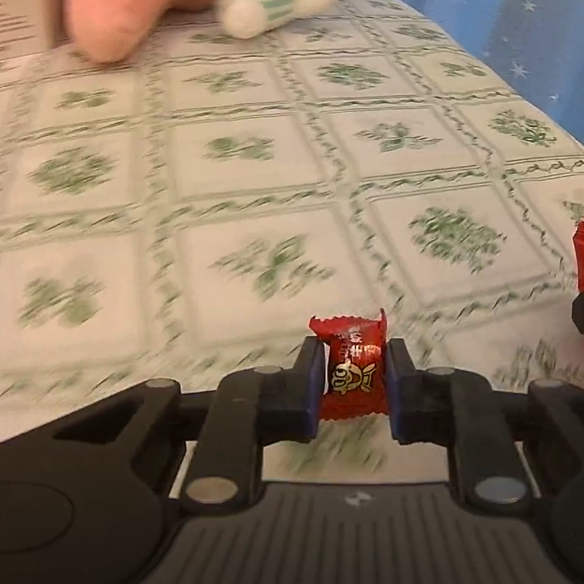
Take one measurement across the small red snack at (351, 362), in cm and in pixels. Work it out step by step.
Physical size ≈ 2.8 cm
Edge pixels: (346, 316), (359, 416)
Size in the image = √((359 − 346)² + (416 − 316)²) = 101 px
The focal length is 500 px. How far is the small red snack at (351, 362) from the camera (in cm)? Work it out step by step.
Depth = focal length × physical size / size in the image = 500 × 2.8 / 101 = 13.9 cm
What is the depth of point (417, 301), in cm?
21.0
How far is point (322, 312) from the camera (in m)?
0.20
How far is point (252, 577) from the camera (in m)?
0.04
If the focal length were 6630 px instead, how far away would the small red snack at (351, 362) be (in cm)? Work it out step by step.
Depth = focal length × physical size / size in the image = 6630 × 2.8 / 101 = 183.8 cm
